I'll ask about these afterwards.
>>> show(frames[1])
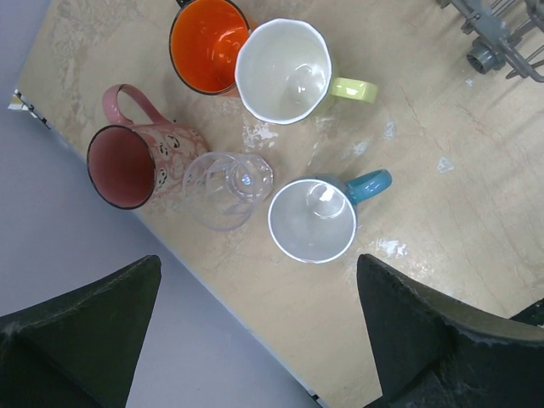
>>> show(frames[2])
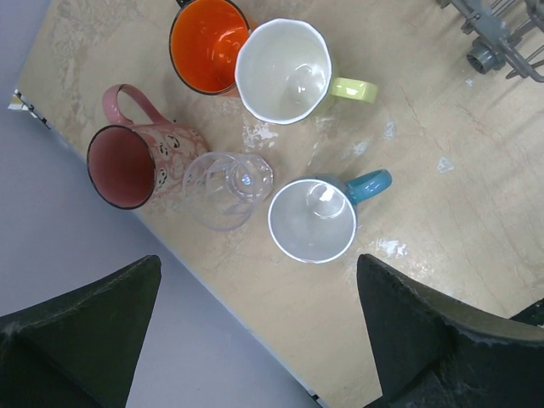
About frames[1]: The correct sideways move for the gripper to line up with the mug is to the left.
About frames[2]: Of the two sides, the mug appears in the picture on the left.
